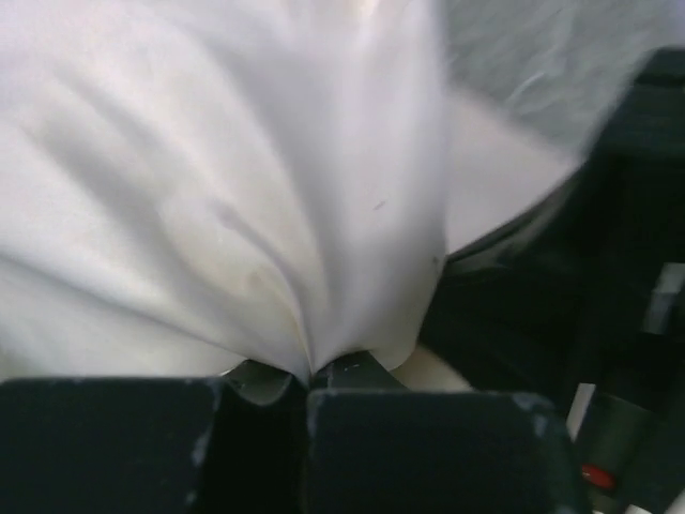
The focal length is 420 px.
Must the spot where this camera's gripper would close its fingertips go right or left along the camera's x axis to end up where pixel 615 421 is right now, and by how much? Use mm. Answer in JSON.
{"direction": "right", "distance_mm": 70}

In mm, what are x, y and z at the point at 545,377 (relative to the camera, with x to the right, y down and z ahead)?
(58, 34, 119)

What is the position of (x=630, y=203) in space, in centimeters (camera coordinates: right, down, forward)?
(5.4, -1.0, 7.7)

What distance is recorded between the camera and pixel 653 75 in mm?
88

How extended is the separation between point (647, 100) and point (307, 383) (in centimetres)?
8.6

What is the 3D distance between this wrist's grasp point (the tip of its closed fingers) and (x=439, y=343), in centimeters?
4.4

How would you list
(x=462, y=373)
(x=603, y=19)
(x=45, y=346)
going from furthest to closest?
(x=603, y=19) → (x=45, y=346) → (x=462, y=373)

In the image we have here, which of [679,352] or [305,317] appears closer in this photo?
[679,352]

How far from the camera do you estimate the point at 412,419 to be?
0.105 ft

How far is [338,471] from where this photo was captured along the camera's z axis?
1.17 inches

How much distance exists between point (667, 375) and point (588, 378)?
0.054 ft

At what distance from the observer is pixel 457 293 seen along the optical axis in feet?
0.434

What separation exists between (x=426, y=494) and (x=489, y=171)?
39.6 centimetres

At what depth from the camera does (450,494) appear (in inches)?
1.13

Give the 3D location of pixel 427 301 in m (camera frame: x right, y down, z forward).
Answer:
(0.031, 0.015, 0.152)

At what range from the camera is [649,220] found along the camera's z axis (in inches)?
3.03

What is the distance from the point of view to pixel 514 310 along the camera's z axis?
0.117 m

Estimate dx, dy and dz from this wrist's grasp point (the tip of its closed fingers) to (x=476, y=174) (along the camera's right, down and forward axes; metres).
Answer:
(0.131, -0.097, 0.236)

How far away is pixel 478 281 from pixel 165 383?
103mm

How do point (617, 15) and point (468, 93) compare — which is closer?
point (468, 93)

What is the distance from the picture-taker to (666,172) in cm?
7.0

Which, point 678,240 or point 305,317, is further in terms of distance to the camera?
point 305,317

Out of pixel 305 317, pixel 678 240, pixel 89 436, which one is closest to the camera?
pixel 89 436

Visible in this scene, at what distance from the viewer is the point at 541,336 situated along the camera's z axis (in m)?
0.115

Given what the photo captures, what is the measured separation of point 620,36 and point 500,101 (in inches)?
7.12

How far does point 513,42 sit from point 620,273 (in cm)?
40.6

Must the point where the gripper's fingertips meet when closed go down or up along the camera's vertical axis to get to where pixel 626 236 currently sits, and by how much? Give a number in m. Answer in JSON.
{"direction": "up", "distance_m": 0.022}
